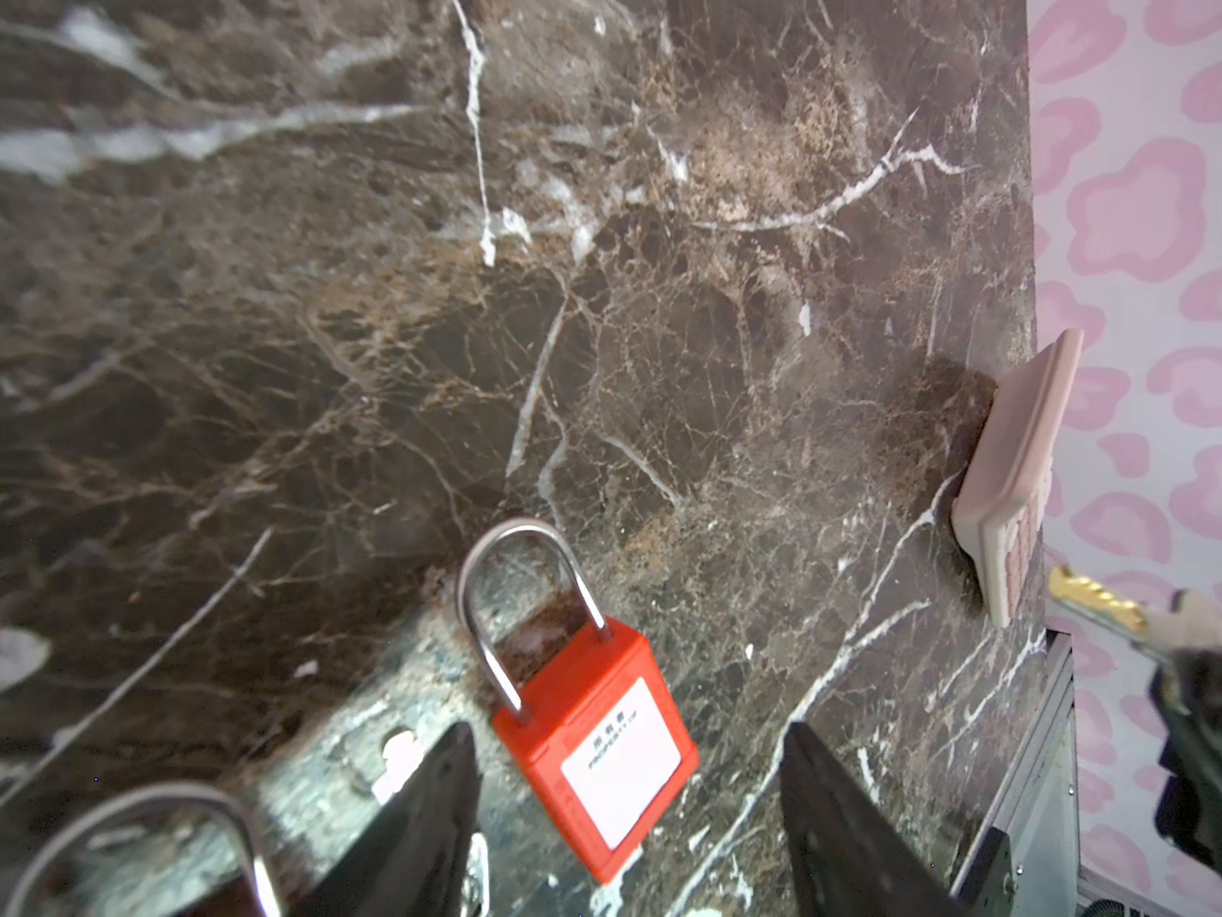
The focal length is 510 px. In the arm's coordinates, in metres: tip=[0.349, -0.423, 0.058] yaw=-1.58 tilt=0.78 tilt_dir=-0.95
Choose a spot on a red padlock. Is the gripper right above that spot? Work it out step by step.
Red padlock: at (596, 765)
Going straight down, the gripper lands at: (519, 679)
Error right in the picture ≈ 0.014 m
Error up in the picture ≈ -0.020 m
Picture right, in the arm's axes = (cos(yaw), sin(yaw)) = (cos(-1.58), sin(-1.58)) = (-0.009, -1.000)
Picture up, in the arm's axes = (-sin(yaw), cos(yaw)) = (1.000, -0.009)
Move = error right * picture right + error up * picture up = 0.014 * (-0.009, -1.000) + (-0.020) * (1.000, -0.009) = (-0.020, -0.014) m
Target = tip + move = (0.349, -0.423) + (-0.020, -0.014) = (0.329, -0.437) m
Distance to move = sqrt((-0.020)^2 + (-0.014)^2) = 0.024 m
Lined up (within 0.02 m)? 0.024 >= 0.02, so no
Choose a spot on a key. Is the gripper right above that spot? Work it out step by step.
Key: at (1097, 597)
Going straight down, the gripper lands at: (519, 679)
Error right in the picture ≈ 0.082 m
Error up in the picture ≈ 0.023 m
Picture right, in the arm's axes = (cos(yaw), sin(yaw)) = (cos(-1.58), sin(-1.58)) = (-0.009, -1.000)
Picture up, in the arm's axes = (-sin(yaw), cos(yaw)) = (1.000, -0.009)
Move = error right * picture right + error up * picture up = 0.082 * (-0.009, -1.000) + 0.023 * (1.000, -0.009) = (0.022, -0.082) m
Target = tip + move = (0.349, -0.423) + (0.022, -0.082) = (0.371, -0.505) m
Distance to move = sqrt(0.022^2 + (-0.082)^2) = 0.085 m
Lined up (within 0.02 m)? 0.085 >= 0.02, so no
